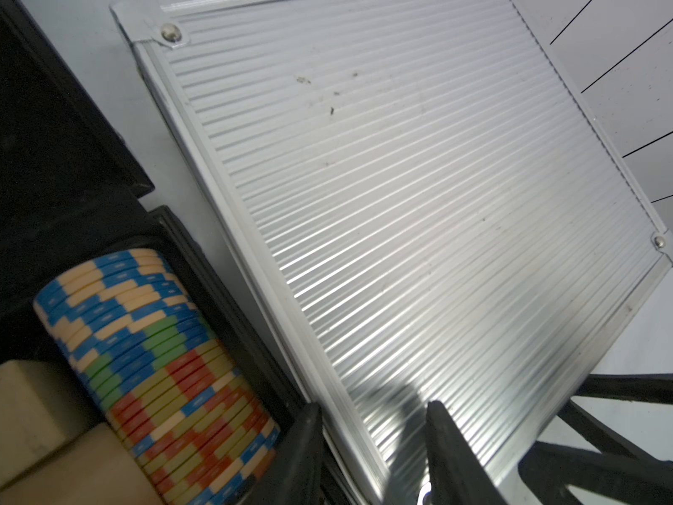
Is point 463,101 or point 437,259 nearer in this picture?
point 437,259

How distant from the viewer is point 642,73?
0.805 ft

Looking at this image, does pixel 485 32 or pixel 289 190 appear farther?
pixel 485 32

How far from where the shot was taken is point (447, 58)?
124 millimetres

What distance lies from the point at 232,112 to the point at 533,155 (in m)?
0.129

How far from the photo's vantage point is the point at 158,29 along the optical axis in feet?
0.328

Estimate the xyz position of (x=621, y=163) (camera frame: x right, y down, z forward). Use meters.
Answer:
(0.159, -0.046, 0.143)

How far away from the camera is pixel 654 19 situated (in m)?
0.223

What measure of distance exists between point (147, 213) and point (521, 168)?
15.7 centimetres

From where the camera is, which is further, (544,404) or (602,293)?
(602,293)

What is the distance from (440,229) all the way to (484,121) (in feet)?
0.186

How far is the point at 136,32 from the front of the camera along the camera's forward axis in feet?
0.321

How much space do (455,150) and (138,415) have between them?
143 mm

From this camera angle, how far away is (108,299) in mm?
101

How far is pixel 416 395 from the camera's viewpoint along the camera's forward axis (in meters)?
0.087

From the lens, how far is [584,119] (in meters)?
0.143

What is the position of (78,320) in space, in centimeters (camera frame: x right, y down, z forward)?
(-8.2, 2.0, 9.9)

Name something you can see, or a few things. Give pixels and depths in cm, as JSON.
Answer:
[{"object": "small silver case", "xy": [406, 210], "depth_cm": 10.2}]
